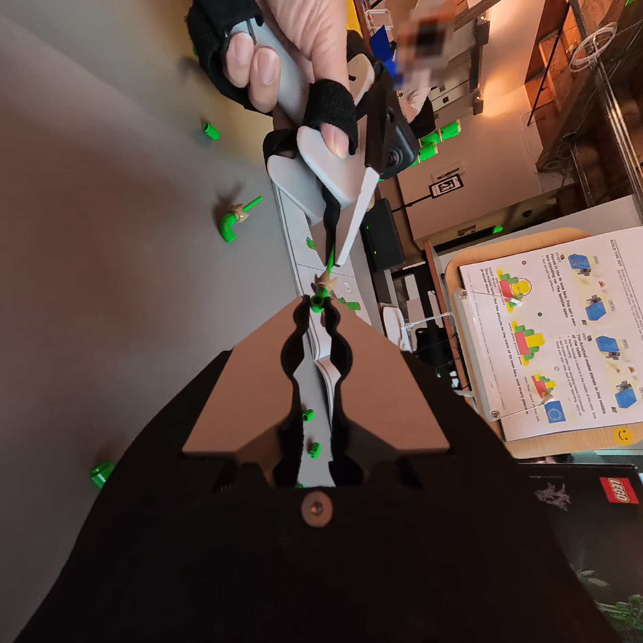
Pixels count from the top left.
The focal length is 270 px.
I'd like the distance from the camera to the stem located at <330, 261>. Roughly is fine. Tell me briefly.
About 174 mm from the camera.

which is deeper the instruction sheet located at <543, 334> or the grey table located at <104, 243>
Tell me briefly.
It's the instruction sheet.

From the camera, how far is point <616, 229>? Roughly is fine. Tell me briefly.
I'd estimate 3369 mm.

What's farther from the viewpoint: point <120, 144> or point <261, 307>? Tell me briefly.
Point <261, 307> is farther.

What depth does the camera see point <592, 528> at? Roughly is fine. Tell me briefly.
Roughly 305 mm.

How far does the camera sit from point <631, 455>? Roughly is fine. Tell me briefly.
Estimated at 3374 mm.

